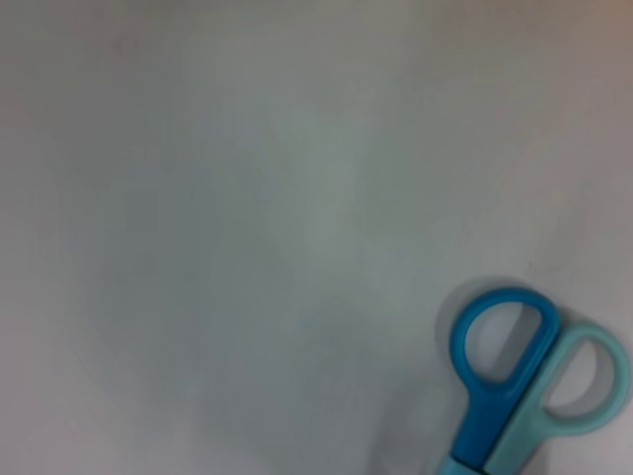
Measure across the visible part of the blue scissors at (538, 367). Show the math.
Physical size ≈ 4.8 cm
Endpoints: (532, 453), (544, 296)
Apparent size = √((544 - 532)² + (453 - 296)²) = 157 px
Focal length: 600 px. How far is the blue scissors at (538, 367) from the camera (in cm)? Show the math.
Depth = focal length × physical size / apparent size = 600 × 4.8 / 157 = 18.3 cm
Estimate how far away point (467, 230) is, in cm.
17.8
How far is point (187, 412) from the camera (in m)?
0.189
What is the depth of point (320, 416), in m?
0.186
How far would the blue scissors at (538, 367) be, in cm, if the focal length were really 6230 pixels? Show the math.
Depth = focal length × physical size / apparent size = 6230 × 4.8 / 157 = 190.5 cm
